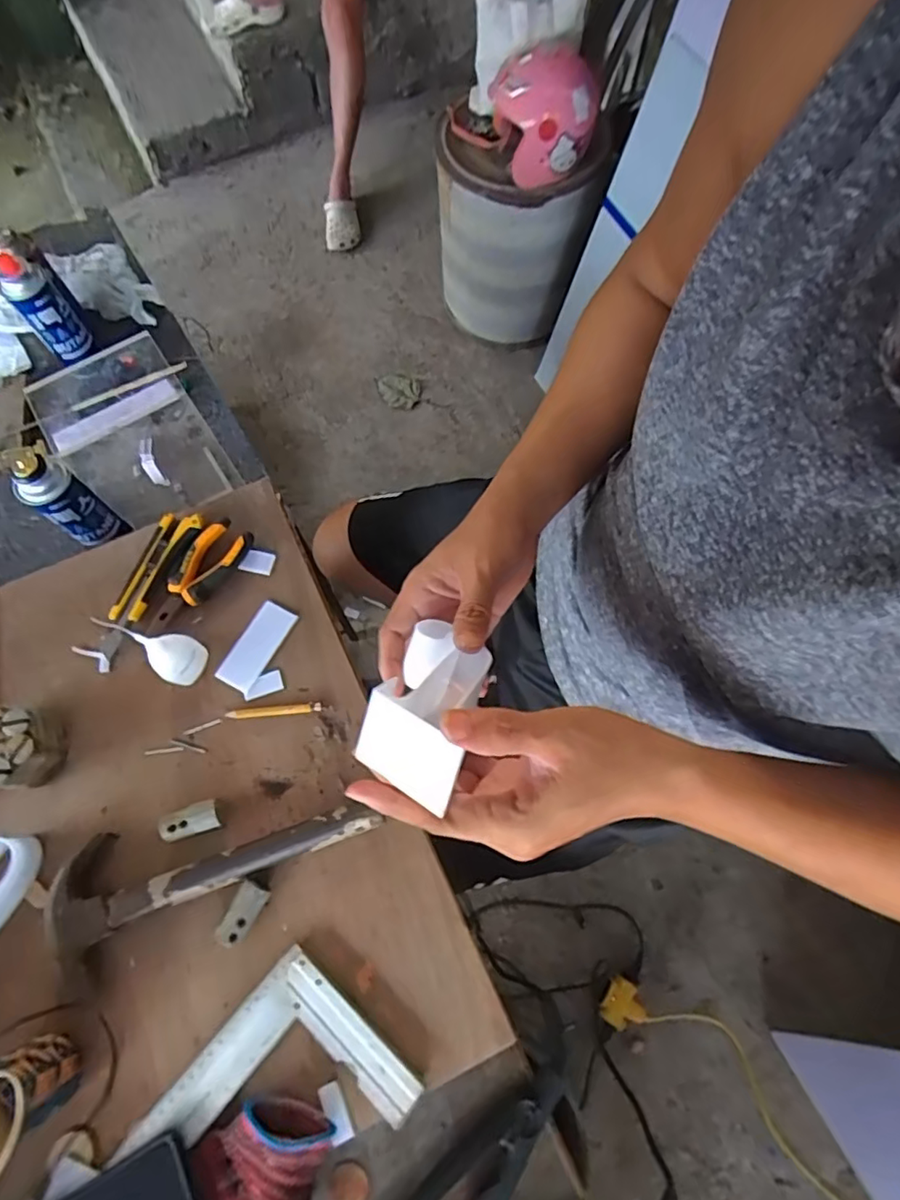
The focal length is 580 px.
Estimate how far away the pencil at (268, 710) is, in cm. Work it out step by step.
Edge pixels: (224, 714), (323, 707)
True span parallel to the image plane ≈ 9.7 cm
Span in the image = √((323 - 224)² + (714 - 707)²) = 99 px
Distance from the camera = focal length × true span / span in the image = 580 × 9.7 / 99 = 56.8 cm
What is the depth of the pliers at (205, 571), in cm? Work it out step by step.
Edge pixels: (229, 522), (148, 635)
True span parallel to the image plane ≈ 14.5 cm
Span in the image = √((229 - 148)² + (635 - 522)²) = 139 px
Distance from the camera = focal length × true span / span in the image = 580 × 14.5 / 139 = 60.5 cm
